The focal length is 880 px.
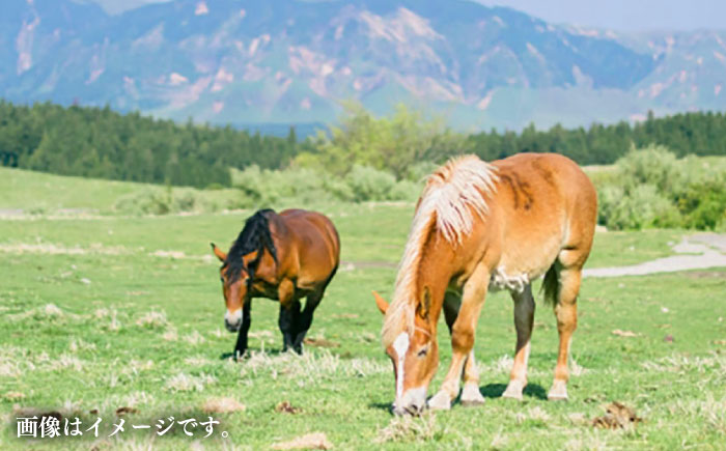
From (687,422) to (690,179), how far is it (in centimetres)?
5442

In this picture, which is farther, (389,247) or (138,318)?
(389,247)

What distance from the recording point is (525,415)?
7148 millimetres

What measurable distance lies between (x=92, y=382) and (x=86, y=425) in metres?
3.00

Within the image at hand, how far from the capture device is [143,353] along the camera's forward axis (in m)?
13.2

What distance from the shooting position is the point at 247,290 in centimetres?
1232

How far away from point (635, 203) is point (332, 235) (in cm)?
4079

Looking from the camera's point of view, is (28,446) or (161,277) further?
(161,277)

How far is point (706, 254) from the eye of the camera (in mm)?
36156

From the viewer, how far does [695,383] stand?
358 inches

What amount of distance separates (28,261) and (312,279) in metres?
18.0

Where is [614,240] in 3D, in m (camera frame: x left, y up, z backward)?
(-11.87, -0.69, -41.62)

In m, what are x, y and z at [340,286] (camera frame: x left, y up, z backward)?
(0.70, -1.93, -27.86)

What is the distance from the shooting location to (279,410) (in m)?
7.66

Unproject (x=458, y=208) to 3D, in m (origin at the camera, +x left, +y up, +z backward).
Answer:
(-0.82, 0.14, -7.57)

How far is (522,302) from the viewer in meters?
9.02

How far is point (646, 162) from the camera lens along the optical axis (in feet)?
192

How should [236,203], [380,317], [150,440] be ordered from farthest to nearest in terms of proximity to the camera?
[236,203] → [380,317] → [150,440]

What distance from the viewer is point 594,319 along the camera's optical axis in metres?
21.2

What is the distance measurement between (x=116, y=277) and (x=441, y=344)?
1413 cm

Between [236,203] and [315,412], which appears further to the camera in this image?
[236,203]

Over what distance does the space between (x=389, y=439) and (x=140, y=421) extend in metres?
2.13

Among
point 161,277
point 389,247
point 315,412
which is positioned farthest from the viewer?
point 389,247
